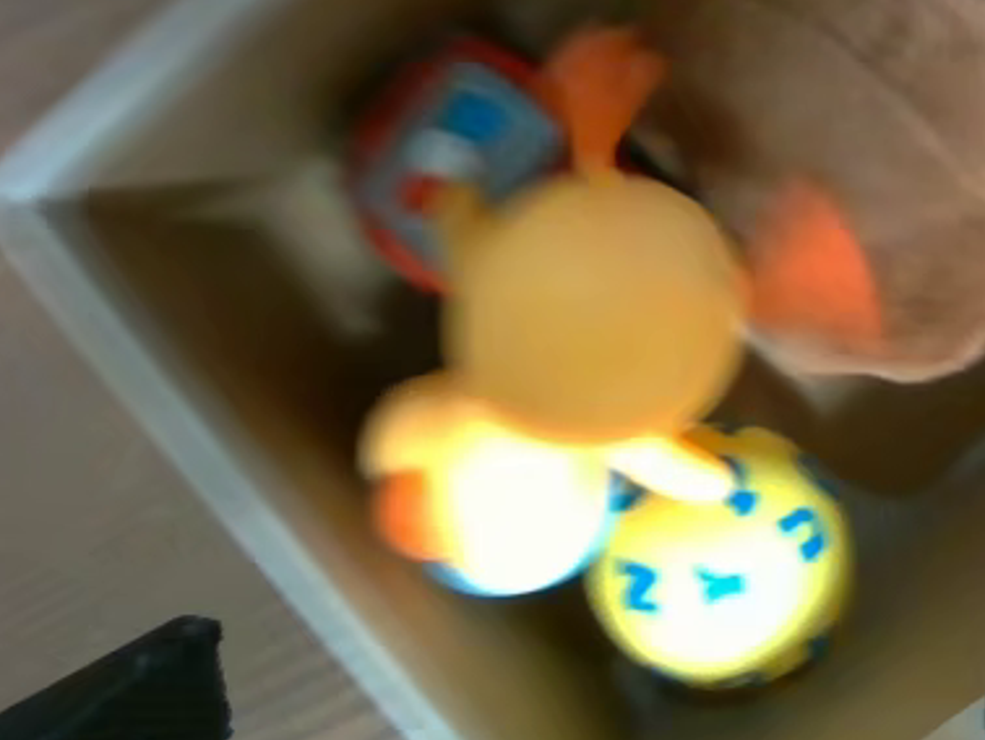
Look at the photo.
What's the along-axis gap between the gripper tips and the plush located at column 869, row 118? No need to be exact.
Around 10 centimetres forward.
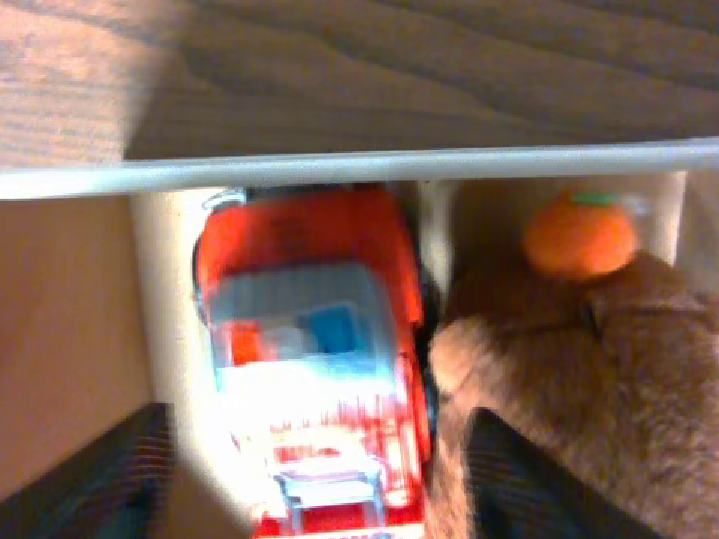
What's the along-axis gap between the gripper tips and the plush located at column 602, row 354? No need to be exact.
Around 2 centimetres forward.
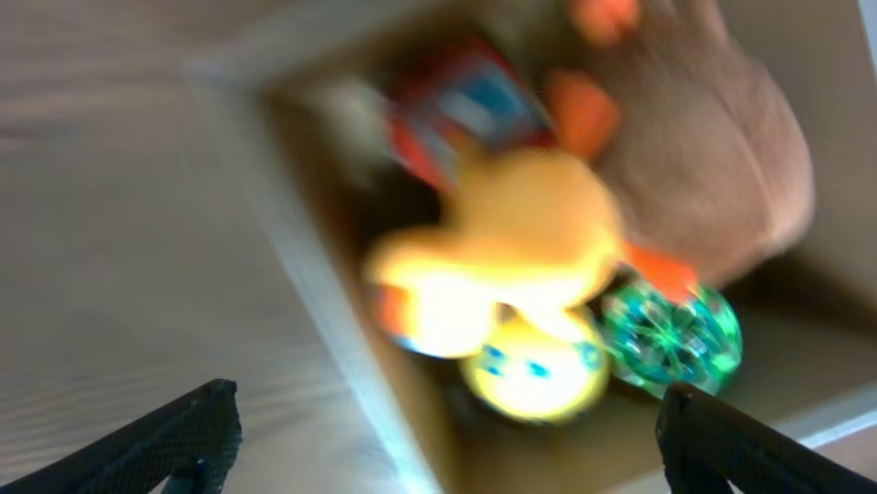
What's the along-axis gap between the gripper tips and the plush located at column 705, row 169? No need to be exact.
Around 10 centimetres forward.
